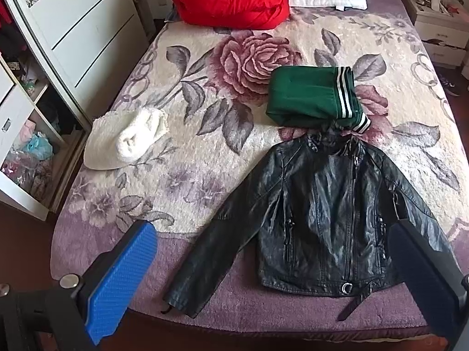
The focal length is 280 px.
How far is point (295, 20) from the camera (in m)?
1.64
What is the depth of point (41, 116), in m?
1.33
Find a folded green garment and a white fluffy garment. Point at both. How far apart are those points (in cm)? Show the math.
Folded green garment: pixel (309, 98), depth ≈ 111.0 cm
White fluffy garment: pixel (127, 139), depth ≈ 98.3 cm
Difference across the image ≈ 73.6 cm
Depth difference = 111.0 − 98.3 = 12.7 cm
Total distance = √(difference across the image² + depth difference²) = √(73.6² + 12.7²) = 74.7 cm
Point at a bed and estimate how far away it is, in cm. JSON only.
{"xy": [170, 258], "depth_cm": 80.3}
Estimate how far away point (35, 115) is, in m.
1.30
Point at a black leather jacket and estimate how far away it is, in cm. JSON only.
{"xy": [324, 221], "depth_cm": 84.6}
